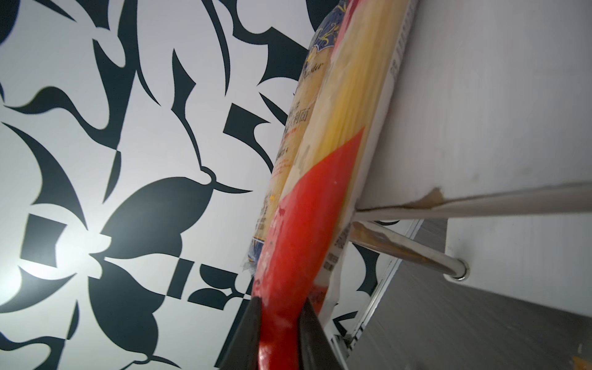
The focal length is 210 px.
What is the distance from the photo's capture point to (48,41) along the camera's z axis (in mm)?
330

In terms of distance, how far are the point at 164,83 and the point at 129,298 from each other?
1.412 feet

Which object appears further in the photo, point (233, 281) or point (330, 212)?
point (233, 281)

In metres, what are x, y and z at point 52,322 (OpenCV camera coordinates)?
(-0.497, 0.270, 0.441)

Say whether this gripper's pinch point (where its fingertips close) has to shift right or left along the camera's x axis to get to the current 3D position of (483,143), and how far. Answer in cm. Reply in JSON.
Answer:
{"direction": "right", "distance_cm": 6.4}

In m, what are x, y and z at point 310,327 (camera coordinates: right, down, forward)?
(0.009, 0.045, 0.072)

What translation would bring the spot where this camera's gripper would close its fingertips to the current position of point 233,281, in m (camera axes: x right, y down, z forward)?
(-0.124, 0.157, 0.395)

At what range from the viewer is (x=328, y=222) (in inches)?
3.26

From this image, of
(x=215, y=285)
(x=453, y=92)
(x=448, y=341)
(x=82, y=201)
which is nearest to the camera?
(x=453, y=92)

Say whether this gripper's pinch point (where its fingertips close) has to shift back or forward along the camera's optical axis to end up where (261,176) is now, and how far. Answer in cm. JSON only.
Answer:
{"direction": "forward", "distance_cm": 34.5}

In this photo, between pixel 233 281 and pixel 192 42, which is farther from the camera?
pixel 233 281

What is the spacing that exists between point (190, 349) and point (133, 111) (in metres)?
0.525

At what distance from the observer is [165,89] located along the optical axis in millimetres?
373

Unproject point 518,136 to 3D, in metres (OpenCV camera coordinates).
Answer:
(0.068, -0.014, 0.060)

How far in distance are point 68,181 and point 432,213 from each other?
547mm

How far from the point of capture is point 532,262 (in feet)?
0.789

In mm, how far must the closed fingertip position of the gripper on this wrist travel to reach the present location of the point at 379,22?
128

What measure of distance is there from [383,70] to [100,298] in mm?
626

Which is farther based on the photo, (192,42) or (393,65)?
(192,42)

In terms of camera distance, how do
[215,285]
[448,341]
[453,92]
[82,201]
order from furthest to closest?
[215,285] > [82,201] > [448,341] > [453,92]

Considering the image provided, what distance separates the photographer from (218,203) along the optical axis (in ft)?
1.441

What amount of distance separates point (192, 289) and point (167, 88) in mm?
397

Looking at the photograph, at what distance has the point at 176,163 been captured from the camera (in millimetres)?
406

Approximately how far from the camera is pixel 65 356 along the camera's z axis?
0.466m

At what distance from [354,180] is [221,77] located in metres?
0.379

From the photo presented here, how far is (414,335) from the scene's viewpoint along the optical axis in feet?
1.281

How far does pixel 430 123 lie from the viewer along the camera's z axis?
8.7 cm
